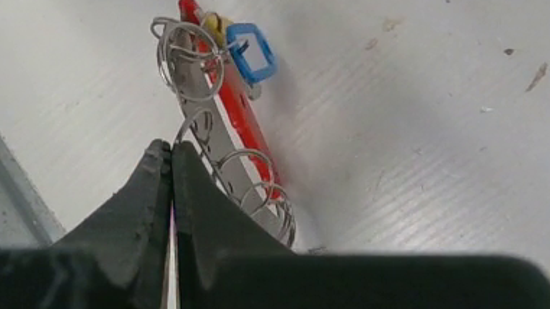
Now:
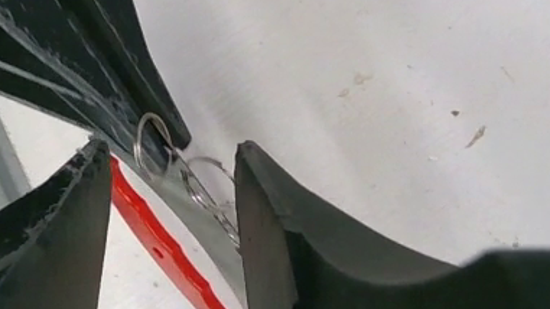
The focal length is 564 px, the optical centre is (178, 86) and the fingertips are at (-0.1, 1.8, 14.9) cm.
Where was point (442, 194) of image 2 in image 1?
[500, 150]
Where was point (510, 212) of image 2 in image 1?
out of view
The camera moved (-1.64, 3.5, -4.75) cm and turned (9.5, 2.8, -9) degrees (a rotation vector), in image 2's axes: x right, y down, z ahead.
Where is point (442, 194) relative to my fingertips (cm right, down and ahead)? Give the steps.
Match in image 1: (500, 150)
Lens distortion: small
Without the rotation = (500, 150) rotated by (-9.5, -2.8, 9) degrees = (455, 293)
Disparity in y = 293 − 194 = 99 px
Pixels from centre = 293 − 86 = 207 px
Depth = (focal length × move down − pixels from centre × move ahead) ÷ disparity = (564 × 3.5 − 207 × (-4.75)) ÷ 99 = (1974 − (-983.25)) ÷ 99 = 2957.25 ÷ 99 = 29.9 cm
Right of the camera ≈ 14.1 cm
Down from the camera ≈ 5.8 cm
Offset = (right, down, depth) − fingertips = (14.1, 5.8, 29.9) − (-0.1, 1.8, 14.9) = (14.2, 4.0, 15.0) cm
Would the fingertips close on that exact spot? no
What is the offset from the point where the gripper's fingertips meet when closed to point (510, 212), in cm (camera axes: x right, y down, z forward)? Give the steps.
Match in image 1: out of view, so can't triangulate
Depth by eye ≈ 28.7 cm
Right of the camera ≈ 17.1 cm
Down from the camera ≈ 6.5 cm
Offset = (right, down, depth) − fingertips = (17.1, 6.5, 28.7) − (-0.1, 1.8, 14.9) = (17.2, 4.7, 13.8) cm
Would the fingertips close on that exact spot? no
